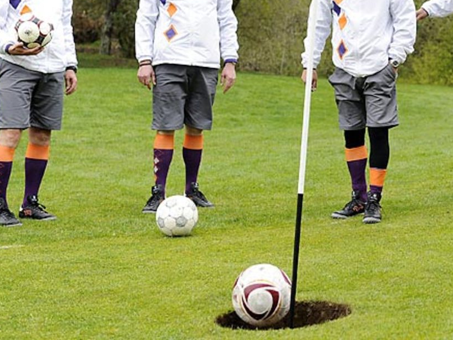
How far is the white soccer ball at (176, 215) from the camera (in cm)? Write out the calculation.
Opposite edges: (155, 215), (198, 215)
Physical size ≈ 30.4 cm
Size in the image = 198 - 155 = 43 px
Focal length ≈ 980 px
Distance = focal length × physical size / size in the image = 980 × 30.4 / 43 = 692.8 cm
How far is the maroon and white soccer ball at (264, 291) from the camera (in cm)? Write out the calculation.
Opposite edges: (261, 263), (261, 327)
Physical size ≈ 29.9 cm
Size in the image = 327 - 263 = 64 px
Distance = focal length × physical size / size in the image = 980 × 29.9 / 64 = 457.8 cm
